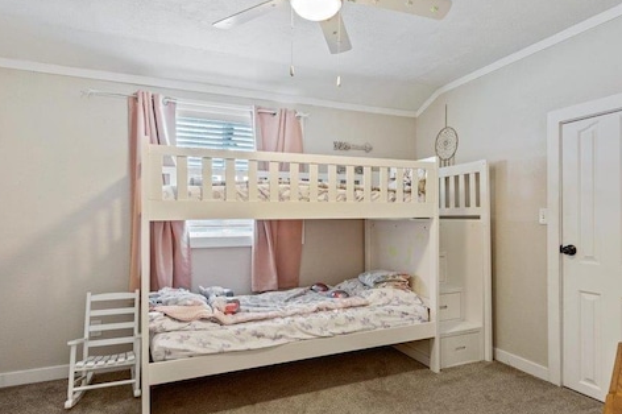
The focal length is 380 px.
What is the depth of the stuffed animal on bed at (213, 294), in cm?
310.5
